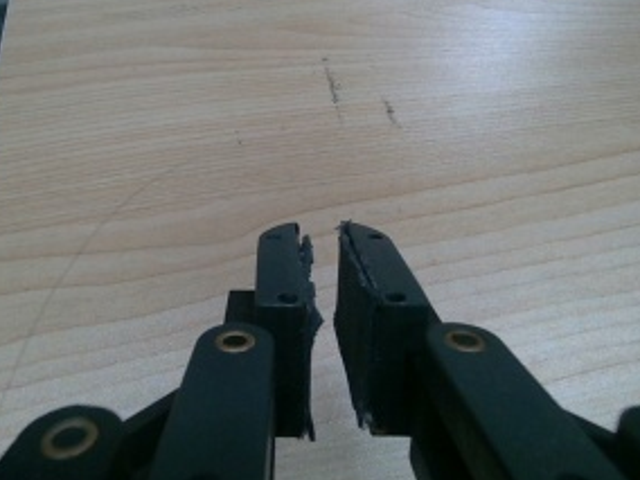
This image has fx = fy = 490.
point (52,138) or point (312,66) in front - point (52,138)
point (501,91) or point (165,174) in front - point (165,174)
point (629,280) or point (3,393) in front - point (3,393)
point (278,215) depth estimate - 17.6 cm
